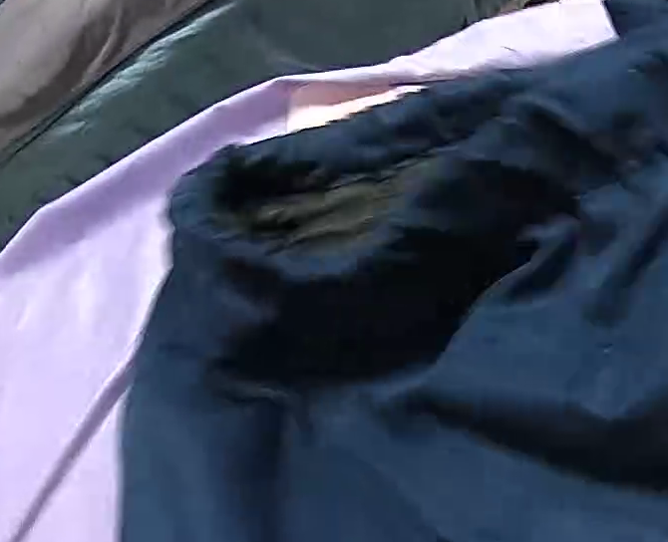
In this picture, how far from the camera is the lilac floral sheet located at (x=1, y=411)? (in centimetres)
38.3 centimetres
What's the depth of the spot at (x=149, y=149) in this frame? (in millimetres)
395 millimetres
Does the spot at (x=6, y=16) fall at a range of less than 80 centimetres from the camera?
no
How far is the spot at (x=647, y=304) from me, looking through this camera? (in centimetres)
16.5 centimetres
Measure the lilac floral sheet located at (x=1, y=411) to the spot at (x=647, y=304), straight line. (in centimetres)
40.6 centimetres
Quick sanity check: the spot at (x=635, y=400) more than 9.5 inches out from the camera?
no
